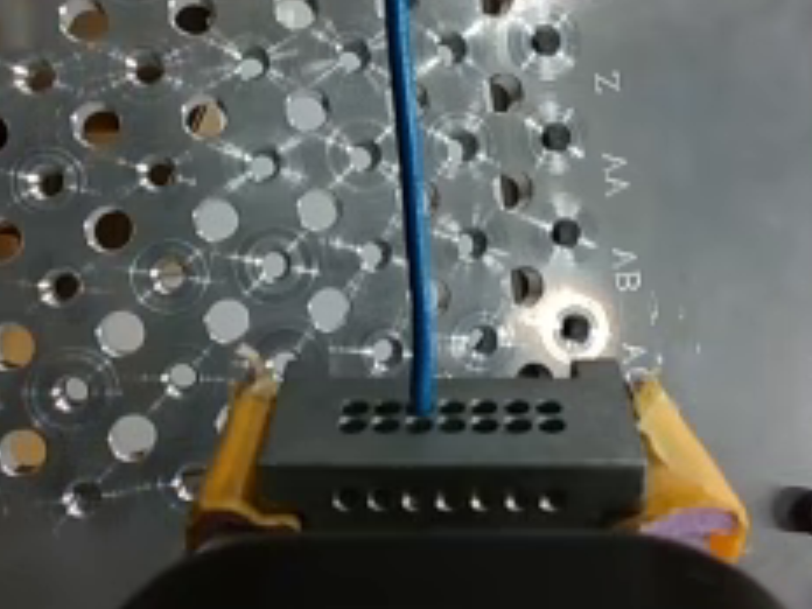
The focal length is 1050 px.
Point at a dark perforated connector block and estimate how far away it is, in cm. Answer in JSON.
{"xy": [519, 460], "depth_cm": 11.1}
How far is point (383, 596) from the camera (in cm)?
7.6
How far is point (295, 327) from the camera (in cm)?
20.9
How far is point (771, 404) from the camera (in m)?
0.228
